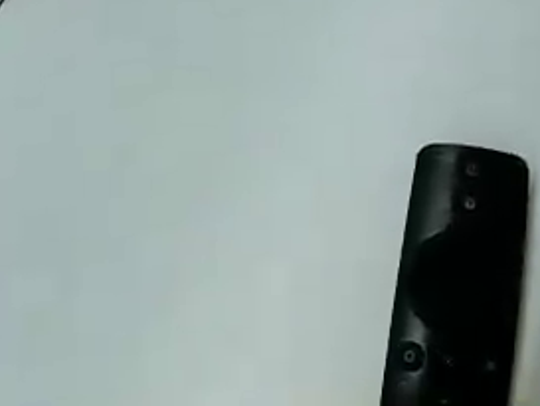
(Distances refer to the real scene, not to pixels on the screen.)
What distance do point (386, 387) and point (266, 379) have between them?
0.04m

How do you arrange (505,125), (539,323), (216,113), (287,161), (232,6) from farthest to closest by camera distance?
(232,6) → (216,113) → (287,161) → (505,125) → (539,323)

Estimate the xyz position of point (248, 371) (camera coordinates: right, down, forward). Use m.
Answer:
(-0.010, 0.056, 0.136)

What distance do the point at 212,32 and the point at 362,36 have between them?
7.7cm

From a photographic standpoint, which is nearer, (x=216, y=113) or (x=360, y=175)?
(x=360, y=175)

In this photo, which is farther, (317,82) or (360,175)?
(317,82)

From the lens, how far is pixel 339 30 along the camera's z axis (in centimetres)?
16.8

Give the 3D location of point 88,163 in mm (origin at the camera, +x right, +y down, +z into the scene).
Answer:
(-96, -21, 200)

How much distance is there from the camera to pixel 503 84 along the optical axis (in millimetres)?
133

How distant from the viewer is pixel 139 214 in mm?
175

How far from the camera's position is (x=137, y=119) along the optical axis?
0.638 feet

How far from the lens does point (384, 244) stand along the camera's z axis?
0.13 metres

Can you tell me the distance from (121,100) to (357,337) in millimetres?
163

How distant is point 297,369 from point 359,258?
0.04m

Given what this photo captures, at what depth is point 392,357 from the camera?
10.5 centimetres

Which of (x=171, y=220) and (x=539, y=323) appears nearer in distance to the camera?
(x=539, y=323)

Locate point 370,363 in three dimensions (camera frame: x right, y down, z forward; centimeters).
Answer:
(2.9, 5.0, 12.1)

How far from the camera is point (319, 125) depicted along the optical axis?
0.15 metres

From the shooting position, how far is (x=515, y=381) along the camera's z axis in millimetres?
101

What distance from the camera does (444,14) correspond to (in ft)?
0.50

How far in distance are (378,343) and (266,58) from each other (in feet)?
0.41

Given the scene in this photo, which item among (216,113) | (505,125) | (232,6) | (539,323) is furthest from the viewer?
(232,6)
